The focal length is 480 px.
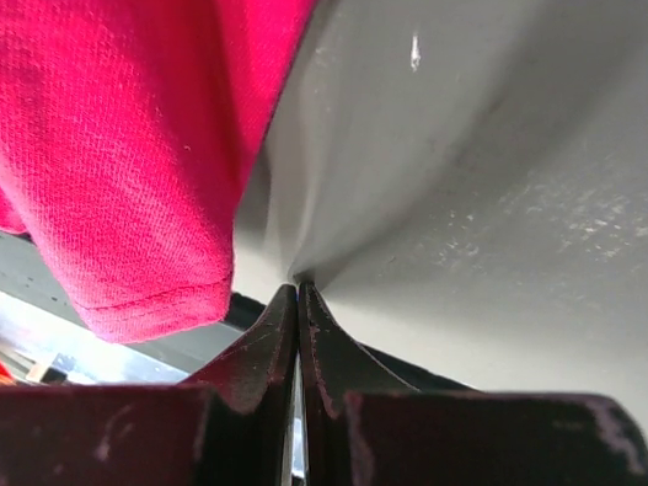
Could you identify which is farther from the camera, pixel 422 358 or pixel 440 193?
pixel 422 358

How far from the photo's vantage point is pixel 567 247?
9.2 centimetres

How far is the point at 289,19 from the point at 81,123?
0.033 meters

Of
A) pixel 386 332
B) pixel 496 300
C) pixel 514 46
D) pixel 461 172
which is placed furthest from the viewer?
pixel 386 332

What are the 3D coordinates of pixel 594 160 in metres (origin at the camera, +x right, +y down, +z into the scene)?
(0.041, -0.012, 0.072)

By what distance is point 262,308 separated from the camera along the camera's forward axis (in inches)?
7.42

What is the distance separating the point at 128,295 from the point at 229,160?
1.47 inches

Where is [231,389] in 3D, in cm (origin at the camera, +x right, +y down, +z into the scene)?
(-1.4, 2.2, 7.3)

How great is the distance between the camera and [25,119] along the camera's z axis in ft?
0.211

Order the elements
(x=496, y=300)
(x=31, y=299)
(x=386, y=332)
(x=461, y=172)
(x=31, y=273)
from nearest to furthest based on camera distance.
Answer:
(x=461, y=172), (x=496, y=300), (x=386, y=332), (x=31, y=273), (x=31, y=299)

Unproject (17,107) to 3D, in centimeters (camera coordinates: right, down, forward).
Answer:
(-4.1, -1.8, 6.3)

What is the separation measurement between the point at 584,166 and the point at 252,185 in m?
0.067

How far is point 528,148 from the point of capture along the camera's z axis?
0.245ft

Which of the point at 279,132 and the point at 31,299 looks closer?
the point at 279,132

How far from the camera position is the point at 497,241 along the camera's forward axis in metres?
0.097

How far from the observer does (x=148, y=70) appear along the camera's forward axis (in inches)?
2.53

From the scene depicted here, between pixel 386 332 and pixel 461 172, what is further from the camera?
pixel 386 332

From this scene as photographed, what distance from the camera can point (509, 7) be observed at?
0.188 feet

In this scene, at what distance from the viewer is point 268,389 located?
73mm

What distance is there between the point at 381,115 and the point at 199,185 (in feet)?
0.111

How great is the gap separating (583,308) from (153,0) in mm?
102

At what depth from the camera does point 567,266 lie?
97 millimetres

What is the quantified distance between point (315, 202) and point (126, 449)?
8.0cm
